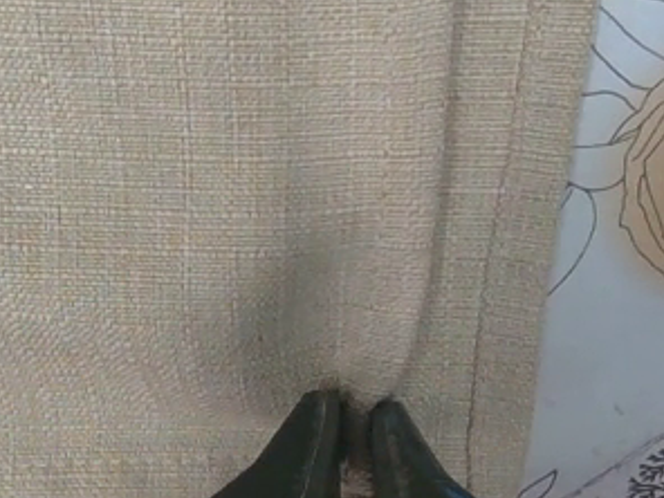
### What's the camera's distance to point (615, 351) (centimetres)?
14.6 centimetres

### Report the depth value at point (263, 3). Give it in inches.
5.1 inches

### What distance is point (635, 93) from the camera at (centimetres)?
13.2 centimetres

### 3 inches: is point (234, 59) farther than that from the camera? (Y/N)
Y

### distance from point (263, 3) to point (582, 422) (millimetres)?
87 millimetres

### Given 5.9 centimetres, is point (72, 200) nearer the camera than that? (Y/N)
N

